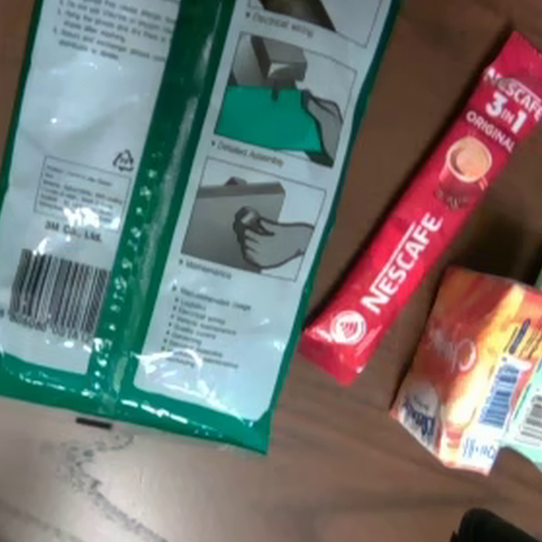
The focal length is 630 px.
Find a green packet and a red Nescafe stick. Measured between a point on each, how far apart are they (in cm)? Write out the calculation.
Green packet: at (201, 68), depth ≈ 23.7 cm
Red Nescafe stick: at (523, 84), depth ≈ 25.2 cm
Difference across the image ≈ 13.0 cm
Depth difference = 25.2 − 23.7 = 1.5 cm
Straight-line distance = √(difference across the image² + depth difference²) = √(13.0² + 1.5²) = 13.1 cm
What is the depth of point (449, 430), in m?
0.239
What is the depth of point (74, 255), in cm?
25.3
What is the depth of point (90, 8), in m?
0.234
